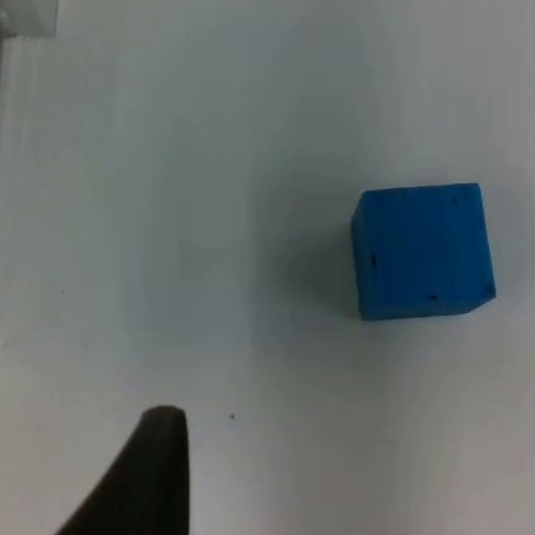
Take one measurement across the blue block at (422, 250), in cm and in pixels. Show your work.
Actual span ≈ 5.9 cm
Opposite edges: (416, 187), (429, 317)
Span in the image = √((429 - 416)² + (317 - 187)²) = 131 px
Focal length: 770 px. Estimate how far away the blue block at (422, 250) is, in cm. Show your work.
Distance from the camera = focal length × actual span / span in the image = 770 × 5.9 / 131 = 34.7 cm
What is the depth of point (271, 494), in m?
0.35
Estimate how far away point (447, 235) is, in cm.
31.9
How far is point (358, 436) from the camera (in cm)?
35.4
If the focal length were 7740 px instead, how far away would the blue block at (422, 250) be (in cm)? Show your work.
Distance from the camera = focal length × actual span / span in the image = 7740 × 5.9 / 131 = 348.6 cm
